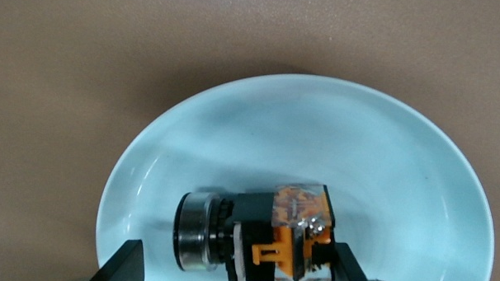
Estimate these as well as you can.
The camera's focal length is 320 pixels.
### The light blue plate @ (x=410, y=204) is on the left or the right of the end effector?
Right.

